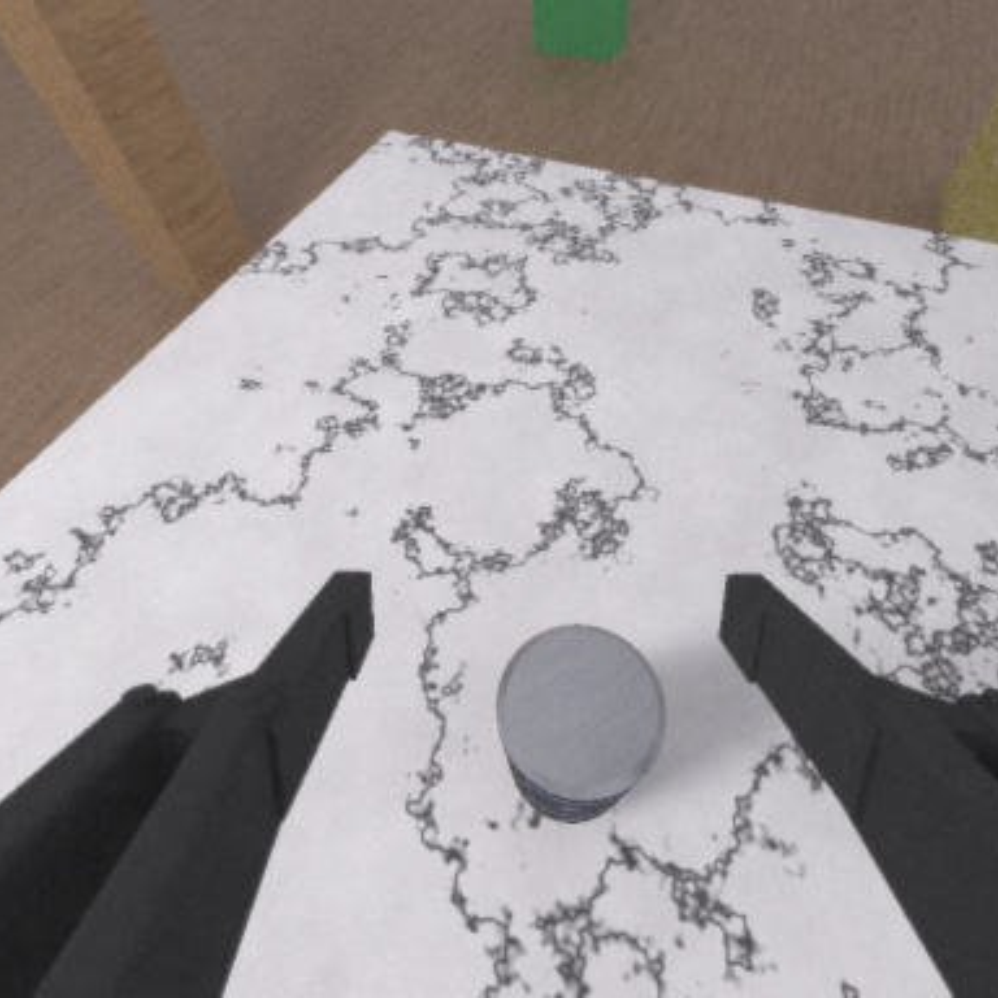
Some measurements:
In which direction and by how much should the end effector translate sideways to align with the spot at [609, 435]?
=> 6.9 centimetres right
In which direction and by how much should the end effector translate sideways to align with the can at [578, 721]?
=> 1.7 centimetres right
In which direction and by how much should the end effector translate sideways to align with the spot at [224, 469]?
=> 22.6 centimetres left
In which direction and by how much should the end effector translate sideways to align with the spot at [289, 588]?
=> 15.5 centimetres left
What is the forward (approach-axis) distance from the jaw tips to the spot at [224, 469]?
=> 31.3 centimetres
